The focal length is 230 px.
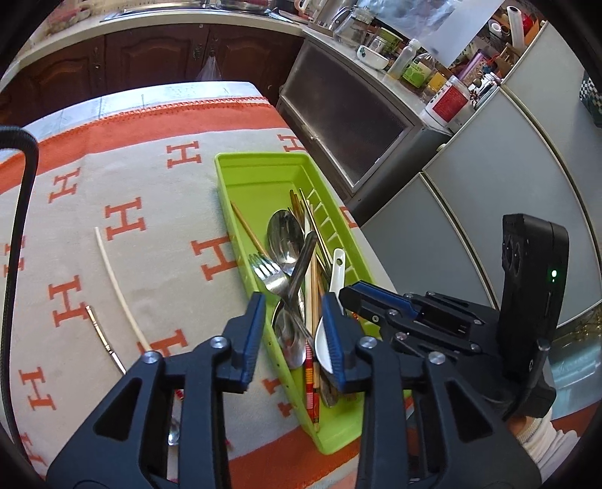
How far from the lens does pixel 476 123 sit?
1.184 ft

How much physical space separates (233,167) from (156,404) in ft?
0.782

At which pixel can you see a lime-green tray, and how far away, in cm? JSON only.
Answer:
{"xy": [260, 177], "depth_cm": 27.6}

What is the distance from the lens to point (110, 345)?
0.136 meters

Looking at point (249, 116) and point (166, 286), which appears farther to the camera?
point (249, 116)

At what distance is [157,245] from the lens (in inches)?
7.88

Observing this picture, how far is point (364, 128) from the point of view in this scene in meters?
0.623

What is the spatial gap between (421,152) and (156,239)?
654 millimetres

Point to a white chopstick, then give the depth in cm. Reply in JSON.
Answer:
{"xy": [117, 290], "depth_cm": 16.3}

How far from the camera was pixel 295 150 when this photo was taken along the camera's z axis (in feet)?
1.143

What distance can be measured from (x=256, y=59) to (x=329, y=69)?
0.308m

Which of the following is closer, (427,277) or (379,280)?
(379,280)

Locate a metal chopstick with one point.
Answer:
[105,341]

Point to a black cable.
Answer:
(23, 211)

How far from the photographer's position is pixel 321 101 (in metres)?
0.721

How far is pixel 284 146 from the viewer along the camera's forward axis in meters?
0.344

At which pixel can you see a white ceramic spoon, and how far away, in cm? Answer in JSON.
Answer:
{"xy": [333, 278], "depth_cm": 22.2}

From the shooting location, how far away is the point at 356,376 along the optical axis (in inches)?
2.47

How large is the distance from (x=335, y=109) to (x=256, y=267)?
0.676 m

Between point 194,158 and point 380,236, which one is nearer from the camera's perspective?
point 194,158

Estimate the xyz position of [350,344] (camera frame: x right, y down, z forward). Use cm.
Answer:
(2.0, 4.0, 7.7)

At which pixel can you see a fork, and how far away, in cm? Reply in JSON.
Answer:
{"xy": [269, 273], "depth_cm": 20.8}

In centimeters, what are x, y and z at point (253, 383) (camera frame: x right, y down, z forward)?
(-3.7, 13.0, 17.2)
